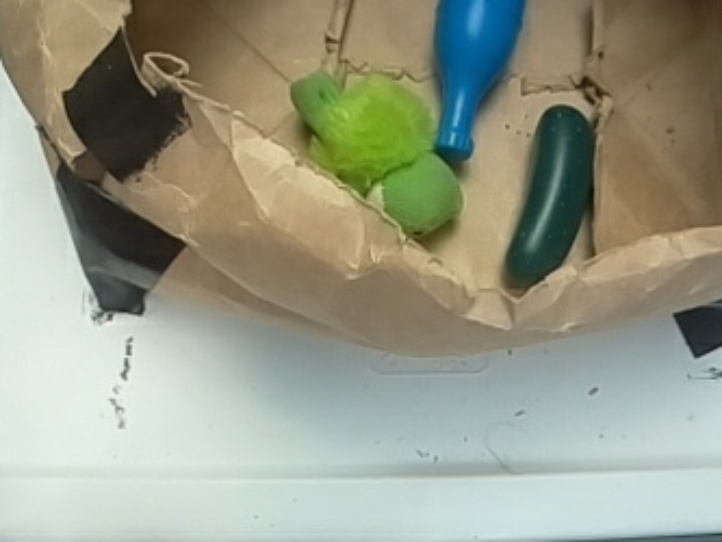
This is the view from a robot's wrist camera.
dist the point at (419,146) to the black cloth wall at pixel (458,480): no black cloth wall visible
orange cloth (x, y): not in this picture
